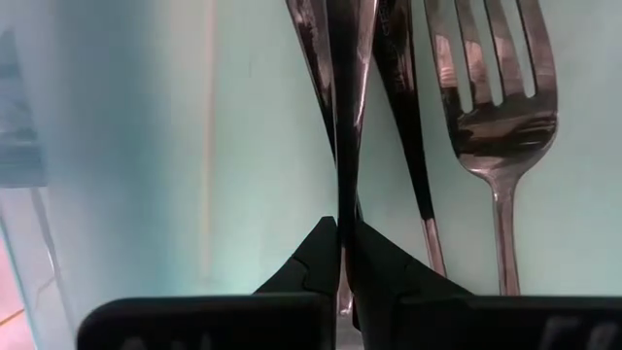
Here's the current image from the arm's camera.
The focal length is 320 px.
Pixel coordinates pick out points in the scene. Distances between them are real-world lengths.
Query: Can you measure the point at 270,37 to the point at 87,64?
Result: 7.5cm
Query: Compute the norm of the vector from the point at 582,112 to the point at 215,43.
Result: 11.4cm
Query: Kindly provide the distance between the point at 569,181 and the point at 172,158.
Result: 13.9cm
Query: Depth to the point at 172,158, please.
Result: 12.4cm
